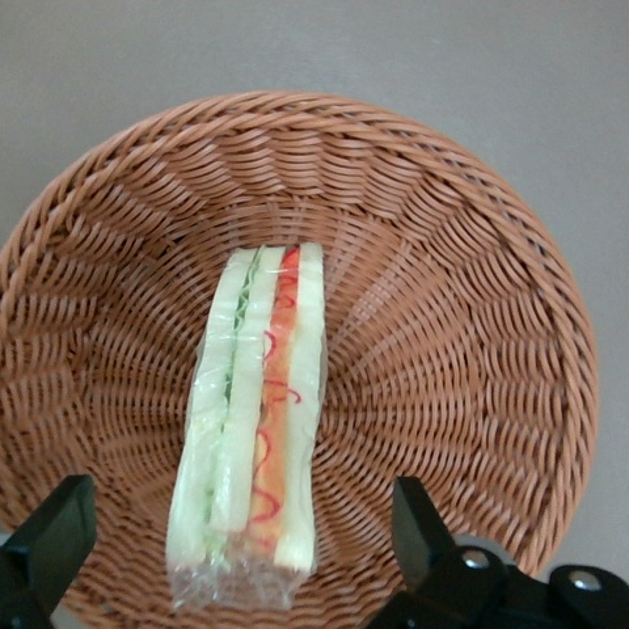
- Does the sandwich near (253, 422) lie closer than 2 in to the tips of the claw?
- yep
